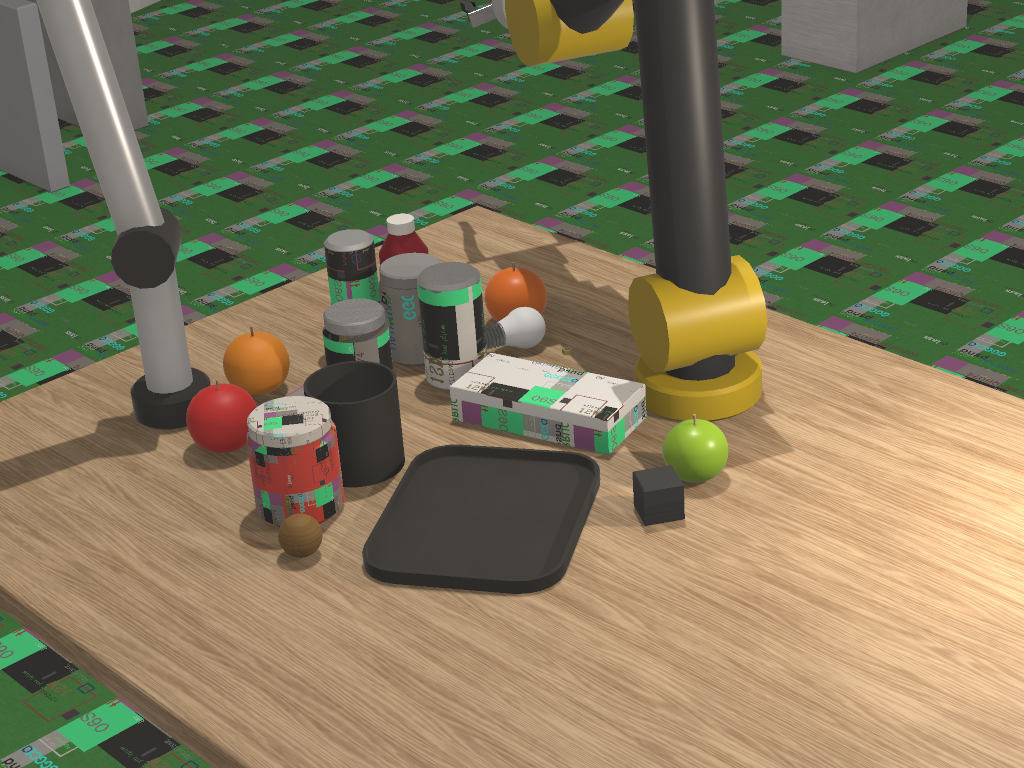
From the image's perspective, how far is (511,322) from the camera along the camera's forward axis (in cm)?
208.3

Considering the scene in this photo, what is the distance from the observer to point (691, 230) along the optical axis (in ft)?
6.16

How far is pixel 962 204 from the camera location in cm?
416.2

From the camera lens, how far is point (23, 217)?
14.602 ft

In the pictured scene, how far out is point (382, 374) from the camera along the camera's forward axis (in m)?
1.90

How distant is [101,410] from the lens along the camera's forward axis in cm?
204.4

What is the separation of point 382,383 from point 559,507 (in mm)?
228

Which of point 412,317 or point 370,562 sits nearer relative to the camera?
point 370,562

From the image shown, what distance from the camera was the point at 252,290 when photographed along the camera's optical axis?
4.01 meters

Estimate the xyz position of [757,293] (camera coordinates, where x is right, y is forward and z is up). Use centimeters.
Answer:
(24.2, 191.6, 8.9)

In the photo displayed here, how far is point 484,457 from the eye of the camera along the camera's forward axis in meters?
1.90

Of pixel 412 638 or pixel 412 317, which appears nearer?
pixel 412 638

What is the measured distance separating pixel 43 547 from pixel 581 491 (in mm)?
504

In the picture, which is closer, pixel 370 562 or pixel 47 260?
pixel 370 562

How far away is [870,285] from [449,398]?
198.6 centimetres

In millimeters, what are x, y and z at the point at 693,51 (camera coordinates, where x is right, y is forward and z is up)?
(169, 1814, 310)

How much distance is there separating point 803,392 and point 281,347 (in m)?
0.54
